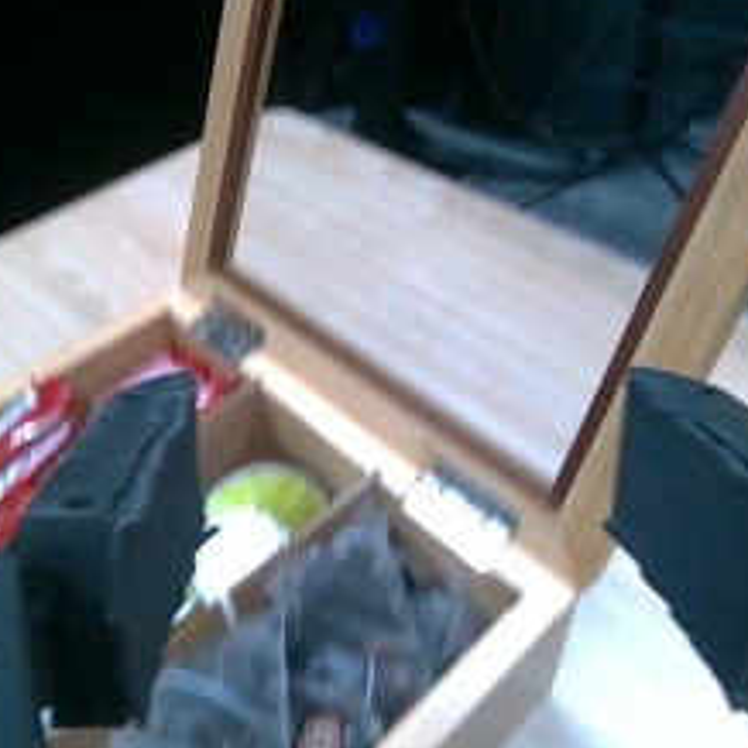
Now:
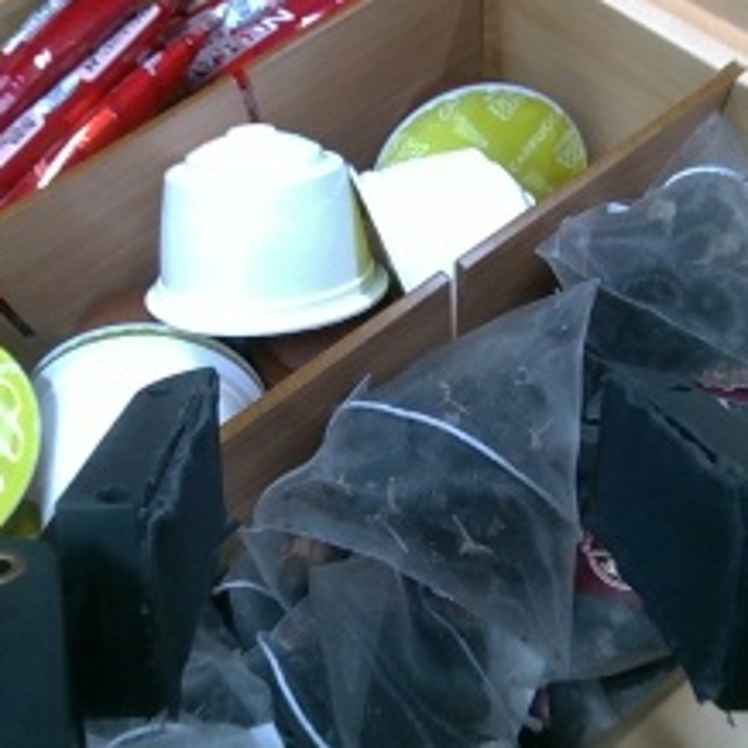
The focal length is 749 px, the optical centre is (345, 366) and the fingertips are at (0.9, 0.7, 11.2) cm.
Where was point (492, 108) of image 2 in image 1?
[265, 476]
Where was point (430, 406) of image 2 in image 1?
[211, 671]
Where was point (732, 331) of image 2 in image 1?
[375, 617]
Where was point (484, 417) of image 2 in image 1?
[240, 675]
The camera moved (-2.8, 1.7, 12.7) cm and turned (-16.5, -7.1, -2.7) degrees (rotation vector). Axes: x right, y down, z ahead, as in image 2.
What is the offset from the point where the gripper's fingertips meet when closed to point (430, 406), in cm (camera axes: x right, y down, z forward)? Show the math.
Same point in image 1: (211, 671)
Lens distortion: small
Without the rotation = (211, 671) rotated by (16.5, 7.1, 2.7) degrees = (303, 434)
Shift in x = 303 - 430 = -127 px
Pixels from centre = 303 - 345 = -42 px
Depth = (focal length * move right - pixels from centre * move ahead) / shift = (749 * (-2.8) - (-42) * 12.7) / (-127) = (-2097.2 - (-533.4)) / (-127) = -1563.8 / (-127) = 12.3 cm
Right of the camera = (x - centre x) * depth / focal length = (430 - 345) * 12.3 / 749 = 1.4 cm
Down from the camera = (y - centre y) * depth / focal length = (406 - 366) * 12.3 / 749 = 0.7 cm
Offset = (right, down, depth) - fingertips = (1.4, 0.7, 12.3) - (0.9, 0.7, 11.2) = (0.5, 0.0, 1.1) cm
Is that point where the fingertips would close? maybe
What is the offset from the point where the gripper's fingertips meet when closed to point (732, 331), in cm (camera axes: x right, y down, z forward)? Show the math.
Same point in image 1: (375, 617)
Lens distortion: small
Without the rotation = (375, 617) rotated by (16.5, 7.1, 2.7) degrees = (459, 397)
Shift in x = 459 - 732 = -273 px
Pixels from centre = 459 - 345 = 114 px
Depth = (focal length * move right - pixels from centre * move ahead) / shift = (749 * (-2.8) - 114 * 12.7) / (-273) = (-2097.2 - 1447.8) / (-273) = -3545 / (-273) = 13.0 cm
Right of the camera = (x - centre x) * depth / focal length = (732 - 345) * 13.0 / 749 = 6.7 cm
Down from the camera = (y - centre y) * depth / focal length = (331 - 366) * 13.0 / 749 = -0.6 cm
Offset = (right, down, depth) - fingertips = (6.7, -0.6, 13.0) - (0.9, 0.7, 11.2) = (5.8, -1.3, 1.8) cm
Is that point where the fingertips would close? no
